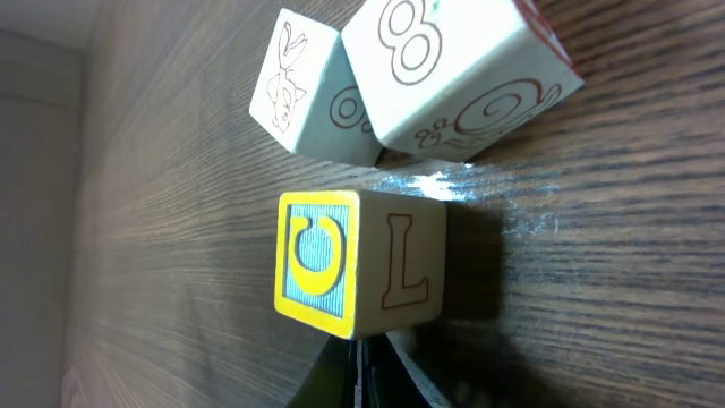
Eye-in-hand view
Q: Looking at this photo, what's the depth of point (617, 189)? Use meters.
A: 0.065 m.
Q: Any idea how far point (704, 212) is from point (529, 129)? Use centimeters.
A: The distance is about 3.2 cm.
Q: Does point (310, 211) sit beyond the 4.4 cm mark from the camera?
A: Yes.
